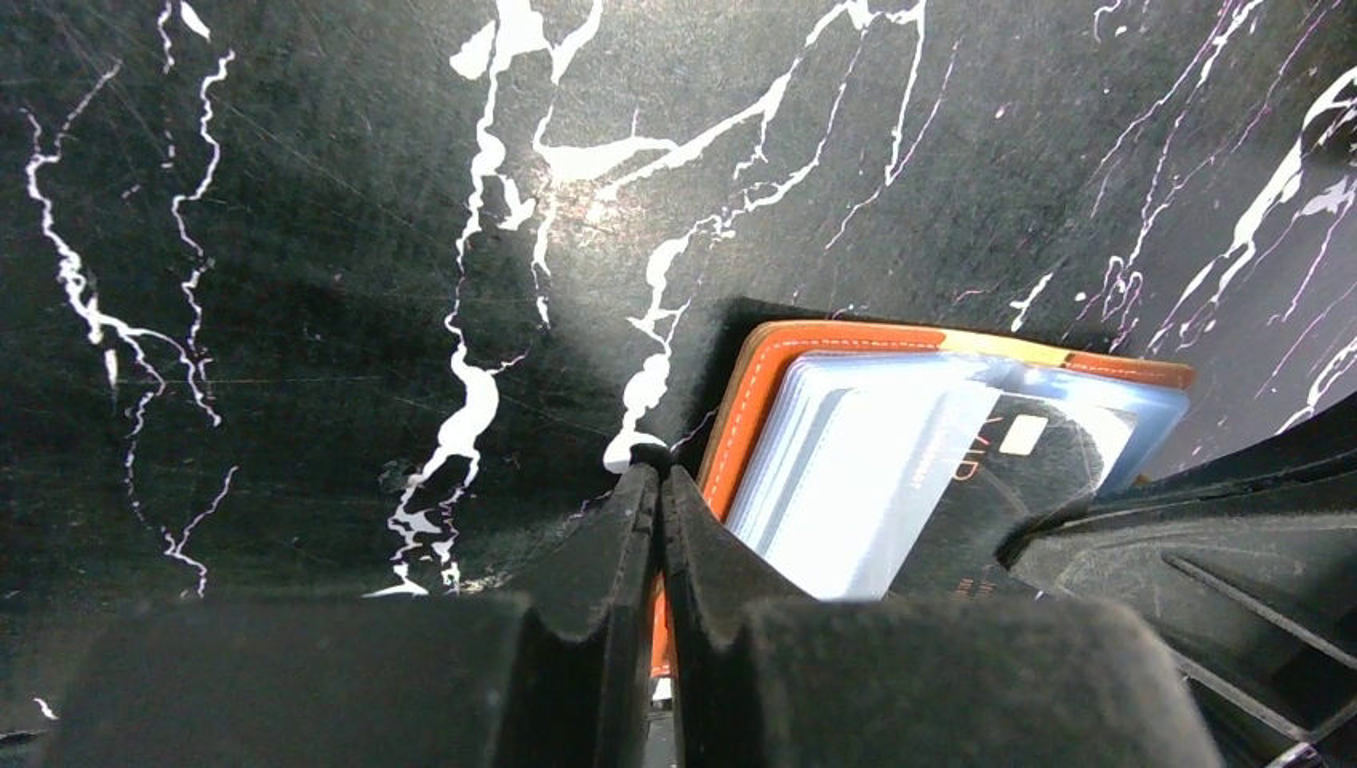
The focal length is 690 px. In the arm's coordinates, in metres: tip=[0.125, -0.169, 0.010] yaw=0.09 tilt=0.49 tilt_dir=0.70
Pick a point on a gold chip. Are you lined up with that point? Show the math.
Gold chip: at (1021, 432)
Spot straight below the gripper: (654, 471)
Error right in the picture ≈ 0.095 m
Error up in the picture ≈ -0.008 m, after correcting for the viewing angle (in raw pixels, the point is above the landing spot)
Picture right, in the arm's axes = (cos(yaw), sin(yaw)) = (cos(0.09), sin(0.09)) = (0.996, 0.090)
Picture up, in the arm's axes = (-sin(yaw), cos(yaw)) = (-0.090, 0.996)
Move = error right * picture right + error up * picture up = 0.095 * (0.996, 0.090) + (-0.008) * (-0.090, 0.996) = (0.095, 0.001) m
Target = tip + move = (0.125, -0.169) + (0.095, 0.001) = (0.220, -0.168) m
Distance to move = sqrt(0.095^2 + 0.001^2) = 0.095 m
Lined up (within 0.02 m)? 0.095 >= 0.02, so no
